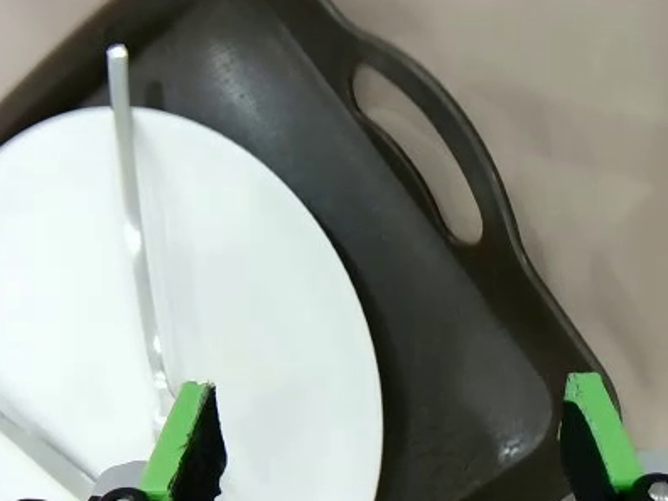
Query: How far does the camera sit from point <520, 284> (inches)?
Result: 8.8 in
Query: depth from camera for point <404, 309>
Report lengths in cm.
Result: 24.9 cm
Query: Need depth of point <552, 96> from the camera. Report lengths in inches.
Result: 9.6 in
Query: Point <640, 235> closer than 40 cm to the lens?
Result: yes
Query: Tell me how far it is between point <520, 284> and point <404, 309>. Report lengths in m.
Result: 0.050 m
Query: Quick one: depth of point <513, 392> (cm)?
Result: 23.8 cm
